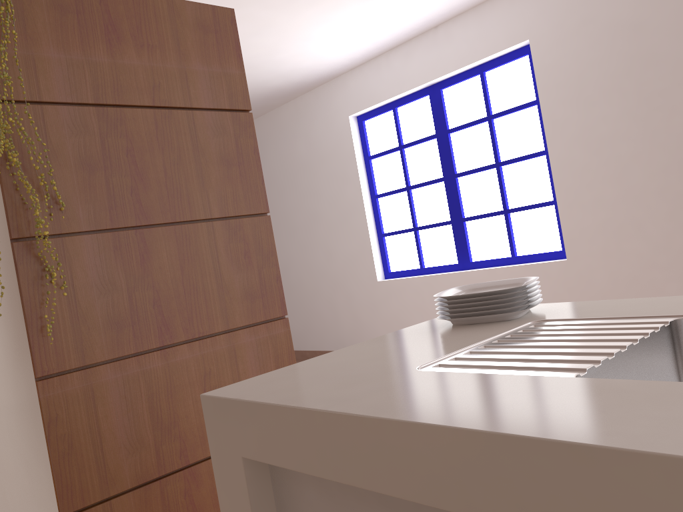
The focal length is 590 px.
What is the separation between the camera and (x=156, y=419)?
1889mm

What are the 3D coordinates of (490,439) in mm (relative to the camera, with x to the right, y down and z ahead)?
(153, 188, 607)

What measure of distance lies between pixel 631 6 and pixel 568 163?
3.05 ft

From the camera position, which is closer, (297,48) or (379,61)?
(297,48)

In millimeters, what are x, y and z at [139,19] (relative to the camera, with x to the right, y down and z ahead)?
(-684, -804, 2005)

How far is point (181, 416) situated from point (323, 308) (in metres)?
3.71

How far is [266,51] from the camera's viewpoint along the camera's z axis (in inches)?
165

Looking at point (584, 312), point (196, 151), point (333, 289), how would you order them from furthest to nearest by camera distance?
1. point (333, 289)
2. point (196, 151)
3. point (584, 312)

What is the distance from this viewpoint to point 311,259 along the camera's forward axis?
568 cm

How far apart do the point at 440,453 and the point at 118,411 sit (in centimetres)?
142

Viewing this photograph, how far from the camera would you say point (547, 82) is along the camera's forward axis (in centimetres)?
372

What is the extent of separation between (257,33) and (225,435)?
334cm

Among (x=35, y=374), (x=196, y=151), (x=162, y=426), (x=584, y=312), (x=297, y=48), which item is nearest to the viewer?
(x=584, y=312)

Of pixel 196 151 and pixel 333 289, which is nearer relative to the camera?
pixel 196 151

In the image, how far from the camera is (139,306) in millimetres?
1892

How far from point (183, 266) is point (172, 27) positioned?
845 mm

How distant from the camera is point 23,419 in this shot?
6.07 feet

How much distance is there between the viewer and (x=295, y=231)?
19.0 feet

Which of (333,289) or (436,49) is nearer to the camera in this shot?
(436,49)

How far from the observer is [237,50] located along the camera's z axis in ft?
7.40

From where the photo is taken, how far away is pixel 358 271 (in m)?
5.22

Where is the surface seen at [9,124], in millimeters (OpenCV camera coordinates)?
(-953, -378, 1699)

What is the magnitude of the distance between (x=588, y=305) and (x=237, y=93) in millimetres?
1510
